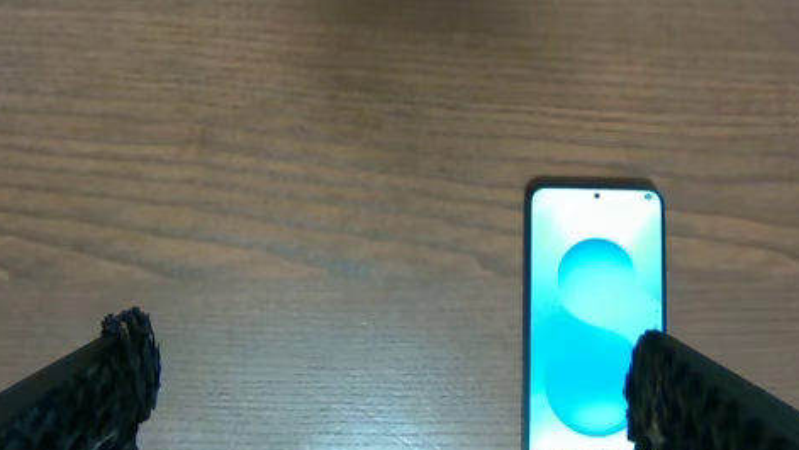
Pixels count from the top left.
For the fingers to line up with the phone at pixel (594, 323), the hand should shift 10.6 cm right.
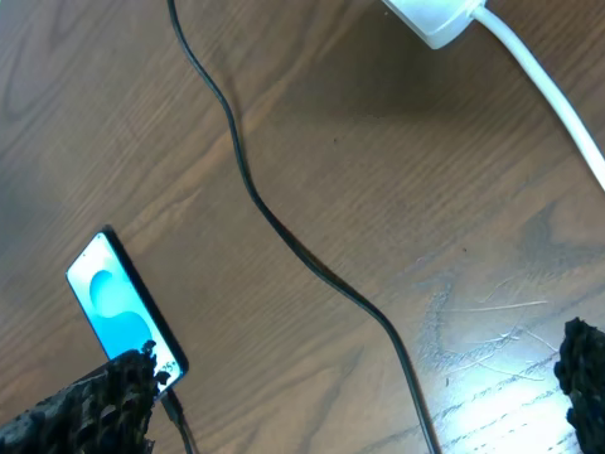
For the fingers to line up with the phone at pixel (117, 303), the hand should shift 20.4 cm left.
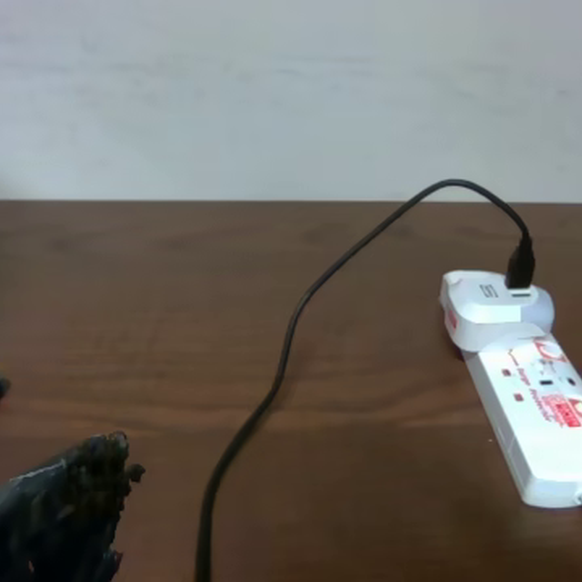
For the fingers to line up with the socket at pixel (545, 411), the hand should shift 10.1 cm right.
